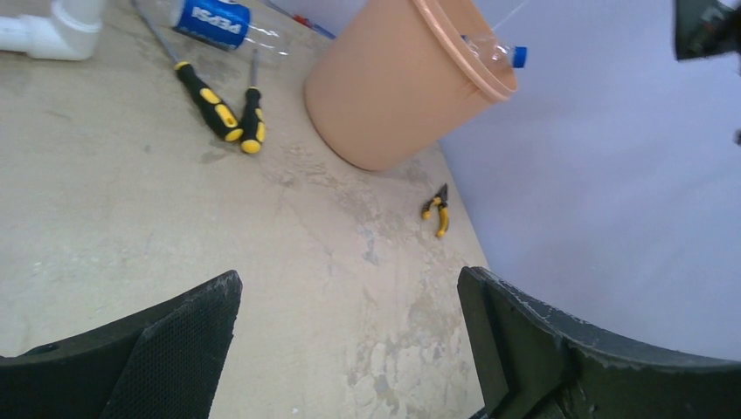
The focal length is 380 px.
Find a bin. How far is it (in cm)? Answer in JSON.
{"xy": [399, 83], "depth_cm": 47.3}
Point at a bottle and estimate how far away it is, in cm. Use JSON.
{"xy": [227, 25], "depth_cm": 45.7}
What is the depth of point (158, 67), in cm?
41.7
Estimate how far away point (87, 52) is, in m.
0.344
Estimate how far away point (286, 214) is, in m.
0.457
